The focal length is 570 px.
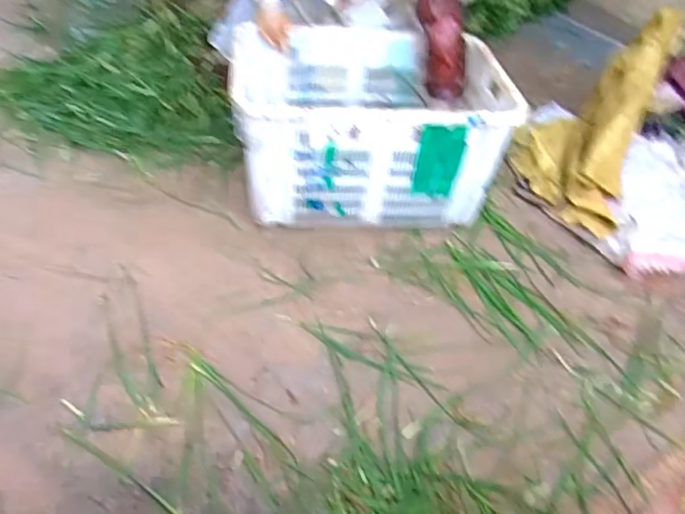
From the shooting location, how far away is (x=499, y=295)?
1442 mm

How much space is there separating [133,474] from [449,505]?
55.4 centimetres

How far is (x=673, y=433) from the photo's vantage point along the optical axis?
1.134m

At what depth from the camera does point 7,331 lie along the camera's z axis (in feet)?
3.905

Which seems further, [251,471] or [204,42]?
[204,42]

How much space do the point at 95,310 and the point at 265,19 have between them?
91.2cm

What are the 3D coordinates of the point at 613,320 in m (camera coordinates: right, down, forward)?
(0.687, 0.161, 1.446)

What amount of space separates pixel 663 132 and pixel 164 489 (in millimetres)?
2052

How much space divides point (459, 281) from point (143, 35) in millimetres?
1349

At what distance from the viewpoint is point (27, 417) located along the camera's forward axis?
3.406 feet

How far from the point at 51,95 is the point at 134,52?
0.300m

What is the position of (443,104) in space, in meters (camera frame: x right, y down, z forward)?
(0.312, -0.470, 1.760)

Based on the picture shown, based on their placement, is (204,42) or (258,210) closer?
(258,210)

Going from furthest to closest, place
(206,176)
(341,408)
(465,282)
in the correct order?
(206,176) > (465,282) > (341,408)

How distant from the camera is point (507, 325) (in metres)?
1.377

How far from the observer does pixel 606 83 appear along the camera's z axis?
202.4cm

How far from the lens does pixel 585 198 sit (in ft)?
5.667

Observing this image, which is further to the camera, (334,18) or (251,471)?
(334,18)

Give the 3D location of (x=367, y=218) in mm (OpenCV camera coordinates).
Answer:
(68, -102, 1528)

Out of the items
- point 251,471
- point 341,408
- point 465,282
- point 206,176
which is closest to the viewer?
point 251,471

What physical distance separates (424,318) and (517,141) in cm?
88.2

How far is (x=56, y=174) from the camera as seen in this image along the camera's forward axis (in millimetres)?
1625

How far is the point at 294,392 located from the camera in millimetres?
1130
